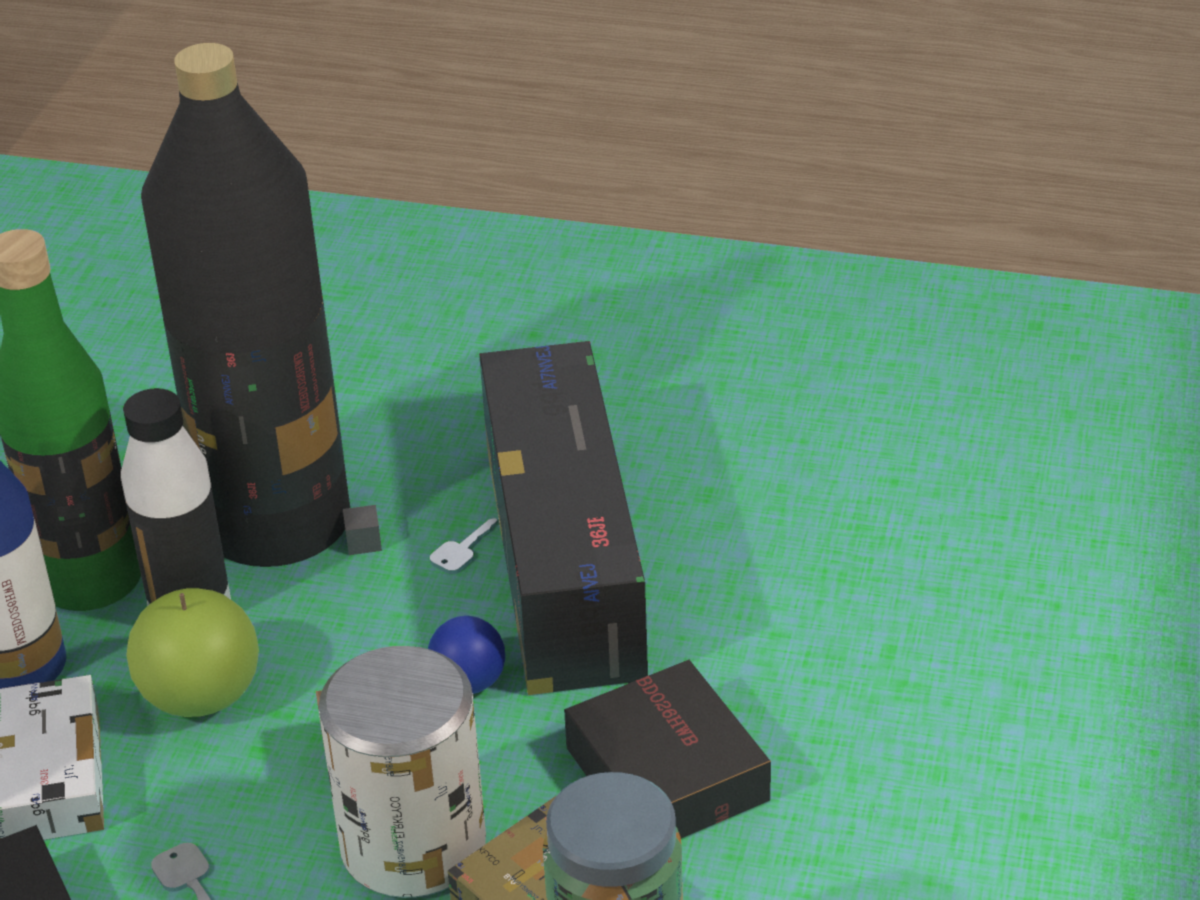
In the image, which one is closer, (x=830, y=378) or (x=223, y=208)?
(x=223, y=208)

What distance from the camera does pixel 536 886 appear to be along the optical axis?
1.199 m

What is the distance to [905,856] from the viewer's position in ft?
4.072

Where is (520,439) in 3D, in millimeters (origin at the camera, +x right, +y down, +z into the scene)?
(-45, -6, 1388)

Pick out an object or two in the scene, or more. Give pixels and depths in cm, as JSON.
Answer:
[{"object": "ball", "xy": [471, 649], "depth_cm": 131.3}, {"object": "box", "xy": [563, 519], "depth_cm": 133.5}]

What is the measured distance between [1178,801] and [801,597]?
0.794 feet

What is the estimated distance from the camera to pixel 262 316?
4.315ft

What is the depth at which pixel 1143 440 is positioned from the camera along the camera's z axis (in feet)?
4.872

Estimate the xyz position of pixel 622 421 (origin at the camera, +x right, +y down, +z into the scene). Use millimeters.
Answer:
(14, -17, 1516)

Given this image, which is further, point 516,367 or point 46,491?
point 516,367

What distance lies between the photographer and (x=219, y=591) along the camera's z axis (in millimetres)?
1380

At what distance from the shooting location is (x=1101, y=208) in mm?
2807

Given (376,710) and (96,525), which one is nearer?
(376,710)

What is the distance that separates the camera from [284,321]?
1.325 meters

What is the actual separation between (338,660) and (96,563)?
14.8 centimetres

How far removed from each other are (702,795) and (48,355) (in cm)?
41.3

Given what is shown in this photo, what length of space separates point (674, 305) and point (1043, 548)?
1.047 ft

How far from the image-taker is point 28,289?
1.279 m
